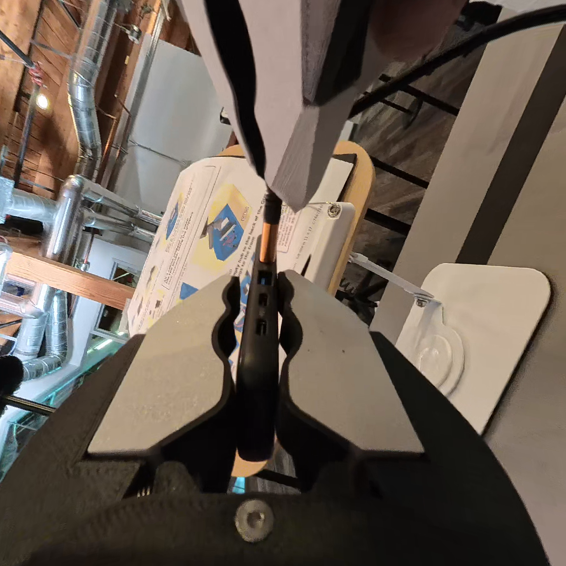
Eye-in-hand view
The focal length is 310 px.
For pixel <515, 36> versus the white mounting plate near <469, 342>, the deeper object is pixel <515, 36>.
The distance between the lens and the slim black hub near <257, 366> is 79 millimetres.
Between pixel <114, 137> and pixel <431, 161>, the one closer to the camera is pixel <431, 161>.
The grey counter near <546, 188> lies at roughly 311 millimetres from the camera.
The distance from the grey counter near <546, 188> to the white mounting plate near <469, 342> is 153 millimetres.
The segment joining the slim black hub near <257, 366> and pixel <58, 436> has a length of 45 millimetres.
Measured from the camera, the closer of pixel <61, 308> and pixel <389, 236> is pixel <389, 236>.
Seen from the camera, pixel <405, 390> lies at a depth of 76 millimetres.
